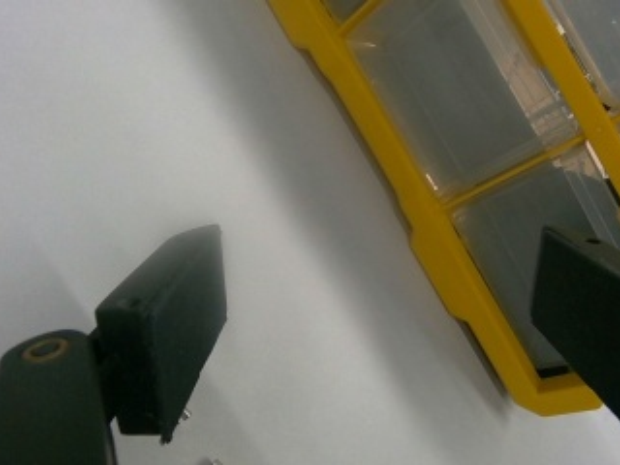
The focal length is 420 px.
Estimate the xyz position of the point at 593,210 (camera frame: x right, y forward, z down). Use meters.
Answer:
(0.137, 0.193, -0.011)

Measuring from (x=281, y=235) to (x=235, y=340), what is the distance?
0.173 ft

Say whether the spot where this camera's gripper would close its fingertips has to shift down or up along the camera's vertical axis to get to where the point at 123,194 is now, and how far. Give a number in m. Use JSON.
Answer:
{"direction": "up", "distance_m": 0.021}

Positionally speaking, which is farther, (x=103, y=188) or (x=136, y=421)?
(x=103, y=188)

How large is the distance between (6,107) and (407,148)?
18.7 centimetres

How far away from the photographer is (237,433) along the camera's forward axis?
134 mm

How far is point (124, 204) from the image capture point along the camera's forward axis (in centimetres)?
14.1

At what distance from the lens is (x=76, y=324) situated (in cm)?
11.7

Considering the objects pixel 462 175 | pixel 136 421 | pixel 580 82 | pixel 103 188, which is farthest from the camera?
pixel 462 175

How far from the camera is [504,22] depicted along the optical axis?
19.9 cm

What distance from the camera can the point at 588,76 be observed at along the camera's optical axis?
0.618ft

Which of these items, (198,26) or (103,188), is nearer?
(103,188)

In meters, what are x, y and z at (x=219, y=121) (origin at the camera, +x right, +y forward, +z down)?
(-0.039, 0.187, -0.049)

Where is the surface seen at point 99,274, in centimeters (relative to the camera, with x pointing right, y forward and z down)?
(-6.1, 12.6, 1.2)

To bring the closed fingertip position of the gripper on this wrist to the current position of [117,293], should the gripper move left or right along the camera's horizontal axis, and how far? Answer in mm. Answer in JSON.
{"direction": "left", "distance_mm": 48}

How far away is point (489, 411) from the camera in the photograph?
0.24 m

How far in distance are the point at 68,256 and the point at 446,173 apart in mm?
191

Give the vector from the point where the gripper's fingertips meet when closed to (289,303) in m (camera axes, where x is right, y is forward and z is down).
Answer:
(-0.024, 0.059, 0.020)

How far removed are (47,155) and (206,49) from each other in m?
0.10

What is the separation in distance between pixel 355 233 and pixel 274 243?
2.27 inches

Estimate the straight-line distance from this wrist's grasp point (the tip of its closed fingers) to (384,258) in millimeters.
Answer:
121

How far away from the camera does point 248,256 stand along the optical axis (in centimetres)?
16.7

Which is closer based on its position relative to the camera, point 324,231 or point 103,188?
point 103,188

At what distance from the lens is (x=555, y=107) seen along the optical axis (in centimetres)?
19.6

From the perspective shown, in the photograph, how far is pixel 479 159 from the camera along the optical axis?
225mm

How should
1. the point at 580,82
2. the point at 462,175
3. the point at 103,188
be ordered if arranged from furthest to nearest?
the point at 462,175 > the point at 580,82 > the point at 103,188

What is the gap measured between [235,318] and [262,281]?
2.0 cm
